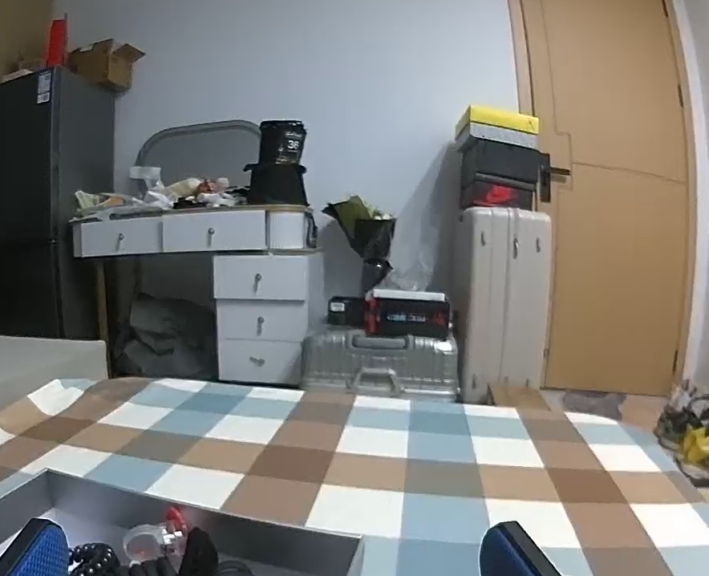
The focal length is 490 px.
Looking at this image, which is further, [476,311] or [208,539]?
[476,311]

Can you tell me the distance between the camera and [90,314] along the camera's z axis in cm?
192.9

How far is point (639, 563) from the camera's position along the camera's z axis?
25.0 cm

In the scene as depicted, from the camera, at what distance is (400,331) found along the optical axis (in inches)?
56.79

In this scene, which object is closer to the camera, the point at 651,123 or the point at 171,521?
the point at 171,521

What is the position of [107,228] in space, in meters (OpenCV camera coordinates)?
(-0.929, -0.260, 1.728)

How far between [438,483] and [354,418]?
0.153 meters

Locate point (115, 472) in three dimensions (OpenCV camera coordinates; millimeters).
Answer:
(-193, 146, 347)

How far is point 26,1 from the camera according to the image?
190.2 centimetres

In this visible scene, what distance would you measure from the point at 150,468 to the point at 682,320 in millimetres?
2418

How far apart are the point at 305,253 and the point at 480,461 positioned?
53.58 inches

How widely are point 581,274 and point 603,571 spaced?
6.611ft

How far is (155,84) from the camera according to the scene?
211.8 centimetres

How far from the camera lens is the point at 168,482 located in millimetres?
338

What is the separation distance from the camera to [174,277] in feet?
7.028

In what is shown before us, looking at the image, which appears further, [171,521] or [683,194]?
[683,194]

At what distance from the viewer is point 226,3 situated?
2051 mm

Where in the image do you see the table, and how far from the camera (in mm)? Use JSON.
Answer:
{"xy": [423, 466], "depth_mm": 396}
